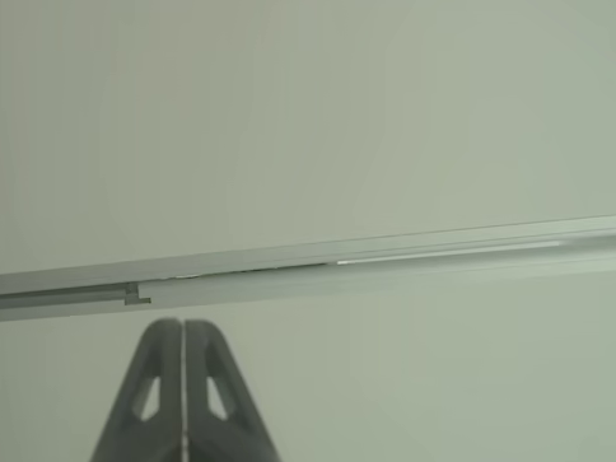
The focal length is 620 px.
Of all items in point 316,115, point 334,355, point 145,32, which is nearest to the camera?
point 145,32

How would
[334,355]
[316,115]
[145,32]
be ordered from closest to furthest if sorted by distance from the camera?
[145,32] < [316,115] < [334,355]

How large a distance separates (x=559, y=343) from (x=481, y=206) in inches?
10.17

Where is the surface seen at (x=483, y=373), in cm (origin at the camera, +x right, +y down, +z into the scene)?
(25.1, 20.9, 94.5)

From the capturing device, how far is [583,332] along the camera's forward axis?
95.8 cm

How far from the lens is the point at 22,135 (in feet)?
2.228

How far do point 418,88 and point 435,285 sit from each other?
0.264 metres

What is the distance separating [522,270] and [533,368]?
0.164 meters

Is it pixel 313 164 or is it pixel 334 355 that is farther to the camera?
pixel 334 355

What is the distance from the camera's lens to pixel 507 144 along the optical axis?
32.68 inches

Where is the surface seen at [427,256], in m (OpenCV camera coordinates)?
(0.154, 0.036, 0.864)

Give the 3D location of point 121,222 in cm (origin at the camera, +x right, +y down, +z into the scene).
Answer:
(-22.7, -1.2, 74.3)

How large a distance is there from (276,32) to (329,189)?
7.69 inches

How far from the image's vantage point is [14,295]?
749mm

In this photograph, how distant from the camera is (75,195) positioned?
71.8 cm

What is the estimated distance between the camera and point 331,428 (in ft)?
3.013

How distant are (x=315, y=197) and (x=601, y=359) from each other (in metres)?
0.513

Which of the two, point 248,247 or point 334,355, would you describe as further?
point 334,355

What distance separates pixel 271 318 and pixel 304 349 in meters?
0.069

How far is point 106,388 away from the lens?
811mm

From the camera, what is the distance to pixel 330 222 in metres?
0.810

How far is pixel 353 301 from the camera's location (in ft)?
2.817

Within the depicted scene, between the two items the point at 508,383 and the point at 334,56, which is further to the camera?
the point at 508,383
